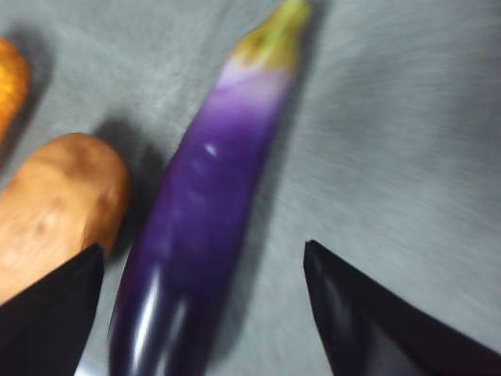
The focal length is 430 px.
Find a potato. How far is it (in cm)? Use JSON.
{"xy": [57, 213], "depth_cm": 19.2}
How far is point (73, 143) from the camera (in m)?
0.21
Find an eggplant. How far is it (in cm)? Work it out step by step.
Location: (205, 213)
Edge pixels: (164, 176), (252, 205)
Size in the image = sqrt((252 - 164)^2 + (205 - 176)^2) = 93 px
Physical size ≈ 4.1 cm
Depth = focal length * physical size / size in the image = 430 * 4.1 / 93 = 19.0 cm
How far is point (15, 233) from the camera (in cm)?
19.5
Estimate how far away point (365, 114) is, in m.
0.20
